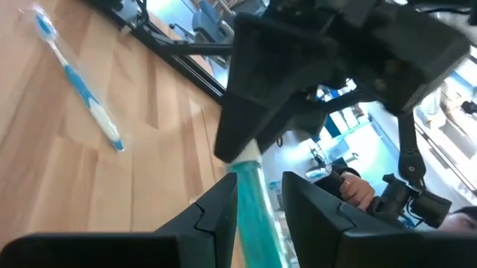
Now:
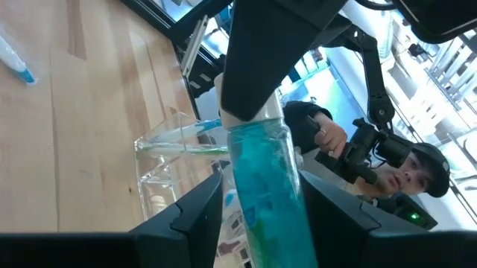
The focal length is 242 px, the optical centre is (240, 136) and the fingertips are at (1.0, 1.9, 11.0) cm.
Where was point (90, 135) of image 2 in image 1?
[156, 194]
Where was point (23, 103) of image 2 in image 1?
[115, 167]
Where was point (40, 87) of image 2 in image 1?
[126, 153]
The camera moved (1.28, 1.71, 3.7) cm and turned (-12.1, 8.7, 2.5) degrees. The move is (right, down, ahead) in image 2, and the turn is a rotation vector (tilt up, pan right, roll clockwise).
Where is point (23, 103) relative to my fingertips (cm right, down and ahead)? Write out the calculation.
In image 1: (115, 167)
Lens distortion: small
Without the rotation = (115, 167) rotated by (12.1, -8.7, -2.5) degrees = (66, 123)
Parallax in x = 66 - 23 = 43 px
Pixels from centre = 66 - 240 = -174 px
Depth = (focal length * move right - pixels from centre * move ahead) / parallax = (242 * 1.28 - (-174) * 3.7) / 43 = (309.76 - (-643.8)) / 43 = 953.56 / 43 = 22.2 cm
Right of the camera ≈ -20.1 cm
Down from the camera ≈ -3.1 cm
From the fingertips = (right, down, depth) - fingertips = (-20.1, -3.1, 22.2) - (1.0, 1.9, 11.0) = (-21.1, -5.0, 11.2) cm
Would closing now pinch that exact spot? no
